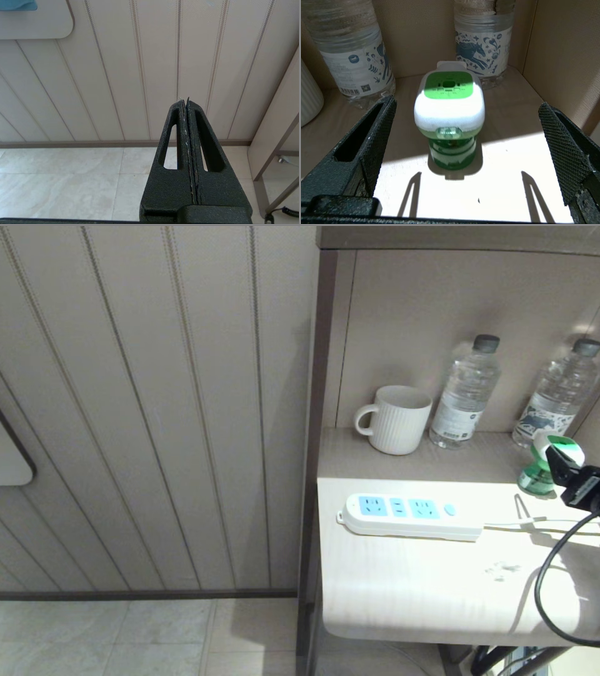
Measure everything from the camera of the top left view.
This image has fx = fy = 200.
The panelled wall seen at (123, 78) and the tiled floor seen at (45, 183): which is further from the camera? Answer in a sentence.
Of the panelled wall seen at (123, 78) and the tiled floor seen at (45, 183), the more remote from the camera is the tiled floor.
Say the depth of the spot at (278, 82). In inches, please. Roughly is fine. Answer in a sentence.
Looking through the camera, the spot at (278, 82) is about 27 in away.
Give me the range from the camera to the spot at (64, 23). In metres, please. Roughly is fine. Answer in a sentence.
In this image, the depth of the spot at (64, 23) is roughly 0.59 m.
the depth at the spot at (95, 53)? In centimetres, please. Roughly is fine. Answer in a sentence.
The spot at (95, 53) lies at roughly 67 cm from the camera.
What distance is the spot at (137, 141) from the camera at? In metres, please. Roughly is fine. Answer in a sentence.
The estimated depth of the spot at (137, 141) from the camera is 1.02 m.
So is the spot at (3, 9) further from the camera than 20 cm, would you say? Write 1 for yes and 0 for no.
1
